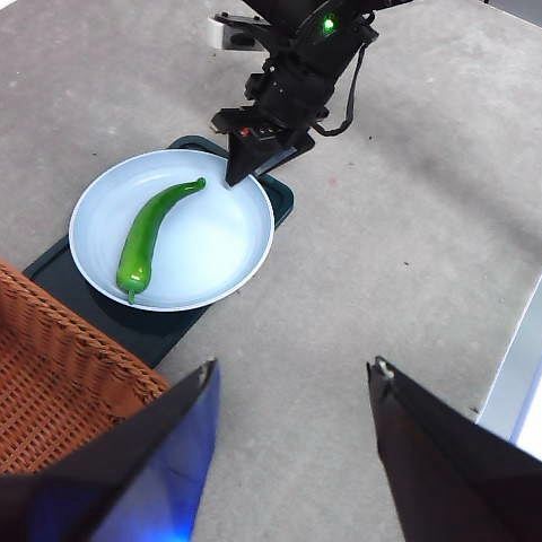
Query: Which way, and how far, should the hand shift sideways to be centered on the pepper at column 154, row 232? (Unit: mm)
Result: left 144 mm
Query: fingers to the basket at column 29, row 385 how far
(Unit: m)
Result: 0.383 m
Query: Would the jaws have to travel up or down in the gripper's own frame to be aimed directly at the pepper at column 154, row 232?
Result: down
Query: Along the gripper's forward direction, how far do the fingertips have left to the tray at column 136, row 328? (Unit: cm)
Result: 31.7 cm
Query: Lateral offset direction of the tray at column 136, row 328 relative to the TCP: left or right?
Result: left
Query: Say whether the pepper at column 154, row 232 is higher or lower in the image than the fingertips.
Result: higher
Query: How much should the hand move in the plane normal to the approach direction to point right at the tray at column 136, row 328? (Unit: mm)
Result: left 150 mm, down 146 mm
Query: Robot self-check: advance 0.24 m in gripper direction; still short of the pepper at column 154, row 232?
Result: yes
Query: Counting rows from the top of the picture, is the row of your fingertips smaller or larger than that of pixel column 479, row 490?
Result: smaller
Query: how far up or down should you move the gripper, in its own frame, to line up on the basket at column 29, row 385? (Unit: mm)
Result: down 170 mm
